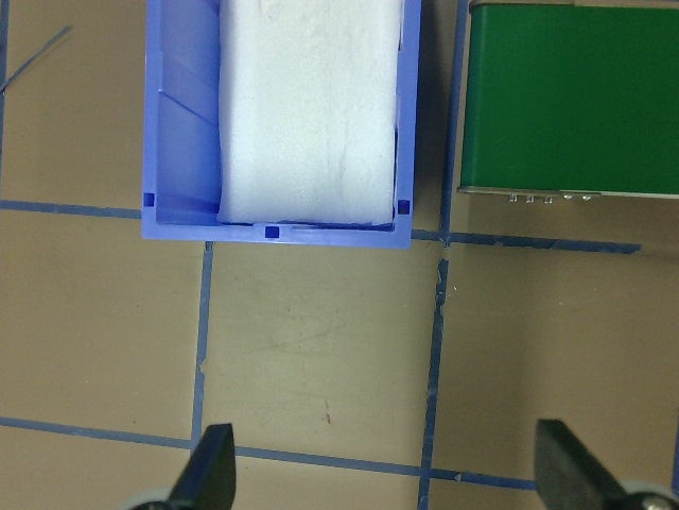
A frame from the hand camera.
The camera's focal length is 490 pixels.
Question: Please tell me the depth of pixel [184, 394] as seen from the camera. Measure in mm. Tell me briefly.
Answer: The estimated depth of pixel [184, 394] from the camera is 516 mm.

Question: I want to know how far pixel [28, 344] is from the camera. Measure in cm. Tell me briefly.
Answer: From the lens, pixel [28, 344] is about 53.1 cm away.

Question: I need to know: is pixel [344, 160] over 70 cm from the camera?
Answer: no

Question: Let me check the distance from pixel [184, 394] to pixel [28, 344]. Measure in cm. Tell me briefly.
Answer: The actual distance between pixel [184, 394] and pixel [28, 344] is close to 18.2 cm.

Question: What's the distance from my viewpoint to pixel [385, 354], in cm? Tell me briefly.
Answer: Pixel [385, 354] is at a depth of 49.4 cm.

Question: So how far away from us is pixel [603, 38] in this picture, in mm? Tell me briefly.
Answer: Along the camera's viewing axis, pixel [603, 38] is 394 mm out.

